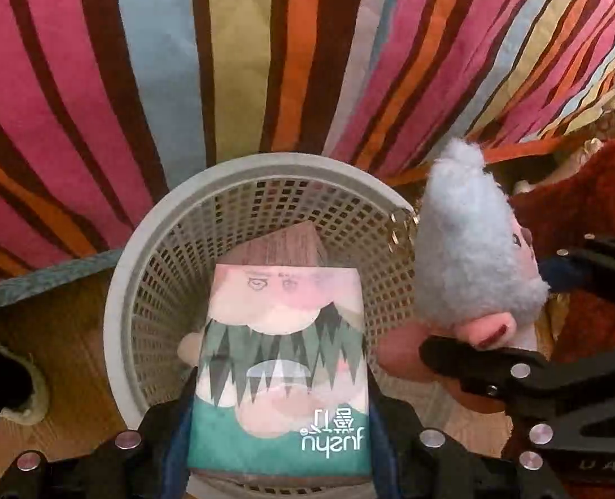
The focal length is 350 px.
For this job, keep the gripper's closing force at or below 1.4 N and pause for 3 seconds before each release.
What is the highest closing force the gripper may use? The gripper may use a closing force of at most 1.4 N.
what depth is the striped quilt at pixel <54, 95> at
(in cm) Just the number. 11.0
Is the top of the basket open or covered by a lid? Open, with no lid
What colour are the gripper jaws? Black
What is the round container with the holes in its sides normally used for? Holding rubbish or loose items
